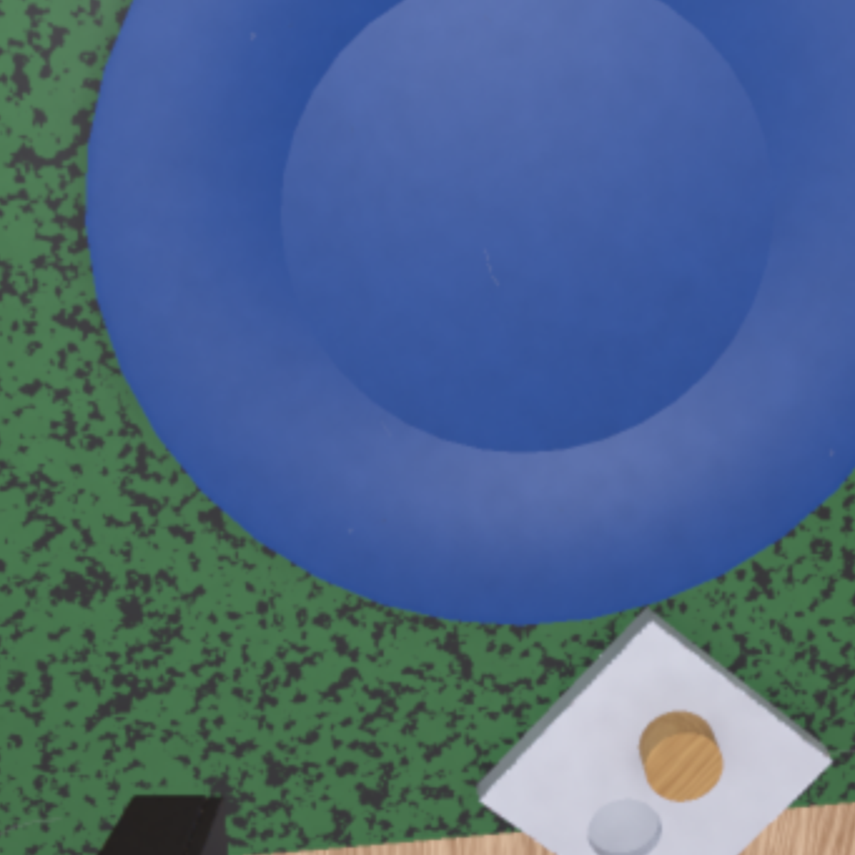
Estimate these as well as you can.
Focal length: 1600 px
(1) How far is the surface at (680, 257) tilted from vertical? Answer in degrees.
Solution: 90 degrees
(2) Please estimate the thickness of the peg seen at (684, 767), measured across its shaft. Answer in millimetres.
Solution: 26 mm
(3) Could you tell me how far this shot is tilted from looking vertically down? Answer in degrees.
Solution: 20 degrees
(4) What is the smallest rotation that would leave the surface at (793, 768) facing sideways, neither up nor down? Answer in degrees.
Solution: 90 degrees
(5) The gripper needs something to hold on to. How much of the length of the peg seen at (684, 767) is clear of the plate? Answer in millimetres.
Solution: 15 mm
